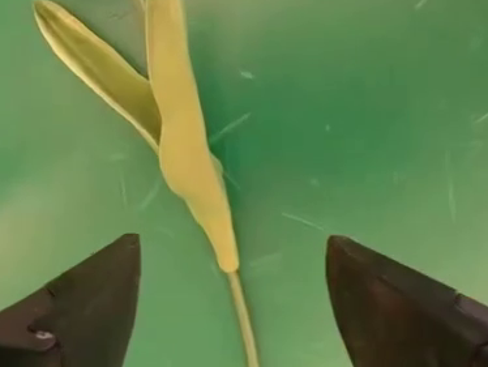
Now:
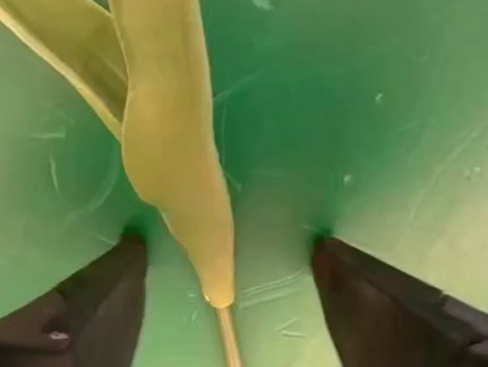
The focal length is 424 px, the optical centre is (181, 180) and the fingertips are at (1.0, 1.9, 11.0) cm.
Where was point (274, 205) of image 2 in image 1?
[267, 200]
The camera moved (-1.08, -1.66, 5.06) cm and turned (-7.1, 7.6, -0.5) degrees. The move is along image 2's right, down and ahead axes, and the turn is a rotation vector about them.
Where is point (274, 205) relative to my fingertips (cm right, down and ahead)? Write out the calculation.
Match in image 1: (267, 200)
Lens distortion: small
Without the rotation = (267, 200) rotated by (7.1, -7.6, 0.5) degrees = (210, 148)
Shift in x = 210 - 274 = -64 px
Pixels from centre = 210 - 181 = 29 px
Depth = (focal length * move right - pixels from centre * move ahead) / shift = (424 * (-1.08) - 29 * 5.06) / (-64) = (-457.92 - 146.74) / (-64) = -604.66 / (-64) = 9.4 cm
Right of the camera = (x - centre x) * depth / focal length = (274 - 181) * 9.4 / 424 = 2.1 cm
Down from the camera = (y - centre y) * depth / focal length = (205 - 180) * 9.4 / 424 = 0.6 cm
Offset = (right, down, depth) - fingertips = (2.1, 0.6, 9.4) - (1.0, 1.9, 11.0) = (1.1, -1.3, -1.6) cm
Between the fingers? maybe
